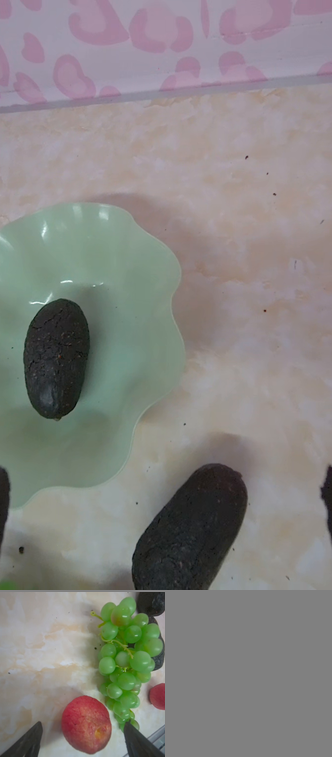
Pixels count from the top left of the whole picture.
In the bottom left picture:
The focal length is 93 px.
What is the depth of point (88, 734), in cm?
8.5
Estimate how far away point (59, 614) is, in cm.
11.8
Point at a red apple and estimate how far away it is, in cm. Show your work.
Position in the image: (86, 724)
Endpoints: (62, 714), (111, 734)
Apparent size = √((111 - 62)² + (734 - 714)²) = 53 px
True size ≈ 5.4 cm
Distance from the camera = focal length · true size / apparent size = 93 · 5.4 / 53 = 9.5 cm
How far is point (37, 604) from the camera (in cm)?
10.7
